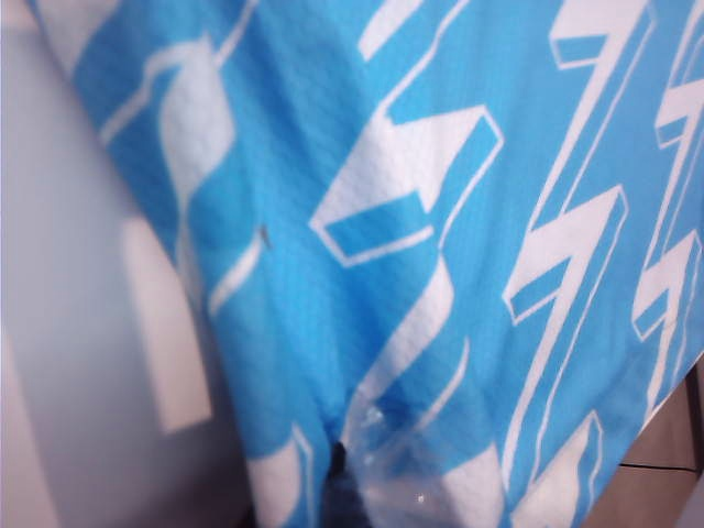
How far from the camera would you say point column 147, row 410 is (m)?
0.087 m
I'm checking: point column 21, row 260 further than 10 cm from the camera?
No
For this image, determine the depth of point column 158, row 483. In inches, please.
3.5 in
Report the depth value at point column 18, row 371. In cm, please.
7.5 cm
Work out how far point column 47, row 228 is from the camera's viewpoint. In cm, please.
7.6 cm
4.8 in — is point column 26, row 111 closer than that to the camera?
Yes
